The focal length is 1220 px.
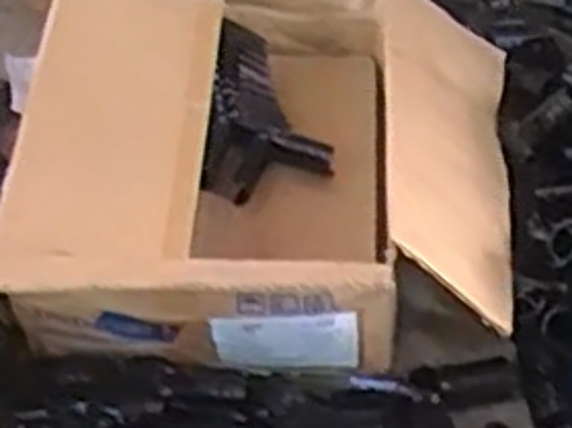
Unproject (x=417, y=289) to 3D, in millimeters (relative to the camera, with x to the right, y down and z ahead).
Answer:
(99, 57, 932)

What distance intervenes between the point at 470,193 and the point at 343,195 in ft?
0.36

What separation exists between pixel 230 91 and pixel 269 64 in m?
0.08

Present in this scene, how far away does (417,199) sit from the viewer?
84.5 centimetres

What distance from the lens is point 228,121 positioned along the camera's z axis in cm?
99.0

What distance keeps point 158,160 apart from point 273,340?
0.15 meters

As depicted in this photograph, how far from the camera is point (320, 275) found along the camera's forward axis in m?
0.80

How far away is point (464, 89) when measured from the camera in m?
0.99

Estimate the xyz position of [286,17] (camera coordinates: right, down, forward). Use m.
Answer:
(0.000, -0.177, 1.090)

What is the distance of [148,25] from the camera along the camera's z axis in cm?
99.4

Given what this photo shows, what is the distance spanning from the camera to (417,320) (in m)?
0.94

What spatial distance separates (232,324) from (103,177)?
0.14 m

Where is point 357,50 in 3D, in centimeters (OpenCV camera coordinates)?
(6.3, -14.4, 106.8)

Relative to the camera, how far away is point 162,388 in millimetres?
895

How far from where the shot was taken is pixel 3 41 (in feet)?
3.95

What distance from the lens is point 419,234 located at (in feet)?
2.70
